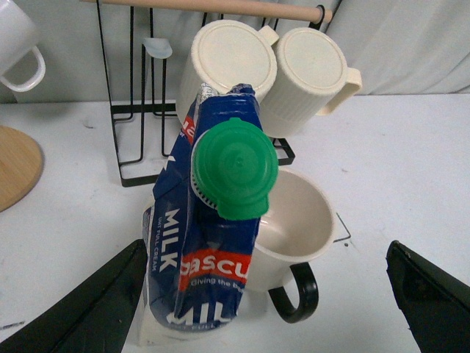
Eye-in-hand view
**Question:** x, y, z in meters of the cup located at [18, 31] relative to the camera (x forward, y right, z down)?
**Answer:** 0.227, -0.169, -0.117

